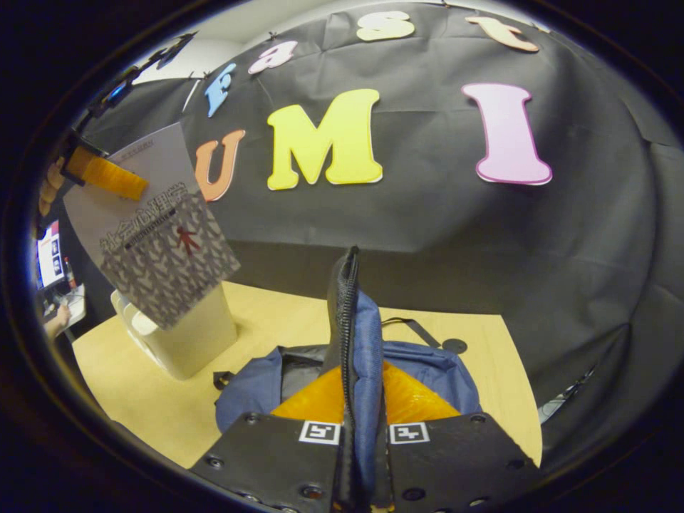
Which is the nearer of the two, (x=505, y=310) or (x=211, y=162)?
(x=505, y=310)

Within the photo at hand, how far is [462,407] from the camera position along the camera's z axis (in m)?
0.193

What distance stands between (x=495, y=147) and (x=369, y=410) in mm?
507

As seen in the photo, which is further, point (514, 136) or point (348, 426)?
point (514, 136)

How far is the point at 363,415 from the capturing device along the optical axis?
8.0cm

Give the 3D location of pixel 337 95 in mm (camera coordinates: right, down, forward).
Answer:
(-31, -504, 472)

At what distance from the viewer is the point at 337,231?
568 millimetres

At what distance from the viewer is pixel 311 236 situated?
1.983 ft

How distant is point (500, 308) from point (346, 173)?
55.8 cm

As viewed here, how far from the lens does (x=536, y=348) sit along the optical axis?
391 mm

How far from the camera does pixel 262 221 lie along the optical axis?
26.25 inches

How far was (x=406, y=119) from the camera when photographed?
0.421m

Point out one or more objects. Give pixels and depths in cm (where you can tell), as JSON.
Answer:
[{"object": "white bookshelf", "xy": [185, 342], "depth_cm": 31.4}, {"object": "blue schoolbag", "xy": [438, 370], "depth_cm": 27.7}, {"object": "wooden table", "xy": [146, 399]}, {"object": "paperback book", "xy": [153, 235]}]

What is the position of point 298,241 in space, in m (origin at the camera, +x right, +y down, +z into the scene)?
(-0.123, -0.046, 0.625)

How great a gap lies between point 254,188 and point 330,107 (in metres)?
0.359

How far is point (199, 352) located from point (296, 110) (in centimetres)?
74.0

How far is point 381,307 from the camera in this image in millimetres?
603

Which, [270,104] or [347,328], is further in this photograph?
[270,104]
